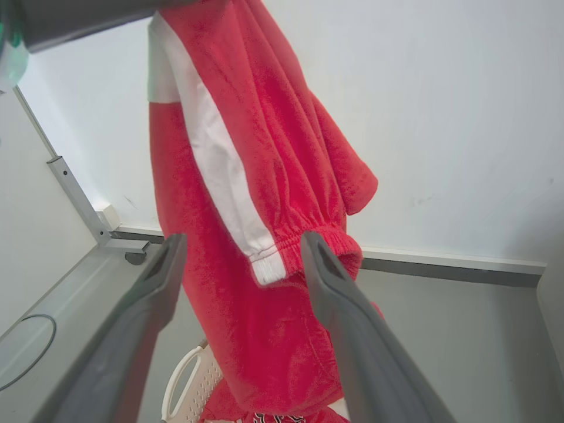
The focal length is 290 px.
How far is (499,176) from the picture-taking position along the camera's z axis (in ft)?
1.78

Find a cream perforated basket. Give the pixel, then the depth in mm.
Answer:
(207, 382), 479 mm

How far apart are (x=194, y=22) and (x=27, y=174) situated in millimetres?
847

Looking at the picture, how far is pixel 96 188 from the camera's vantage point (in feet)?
3.01

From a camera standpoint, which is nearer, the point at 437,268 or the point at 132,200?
the point at 437,268

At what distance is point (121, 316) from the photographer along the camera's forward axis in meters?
0.08

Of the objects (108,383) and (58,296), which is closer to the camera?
(108,383)

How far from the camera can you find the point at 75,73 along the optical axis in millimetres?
705

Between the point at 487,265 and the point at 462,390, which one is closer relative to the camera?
the point at 462,390

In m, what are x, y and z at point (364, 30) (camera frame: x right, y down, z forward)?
(0.130, -0.287, 0.492)

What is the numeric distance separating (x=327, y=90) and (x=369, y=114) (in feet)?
0.29

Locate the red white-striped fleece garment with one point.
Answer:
[241,147]

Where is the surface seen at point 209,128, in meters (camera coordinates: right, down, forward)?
(-0.037, -0.042, 0.148)

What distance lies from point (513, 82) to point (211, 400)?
2.307 ft

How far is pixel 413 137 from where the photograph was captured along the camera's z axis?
1.811ft

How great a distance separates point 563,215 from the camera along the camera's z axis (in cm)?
54.0

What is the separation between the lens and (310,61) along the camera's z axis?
1.764 ft

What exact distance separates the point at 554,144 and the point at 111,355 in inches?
25.71

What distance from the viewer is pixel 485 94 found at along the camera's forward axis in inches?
19.19
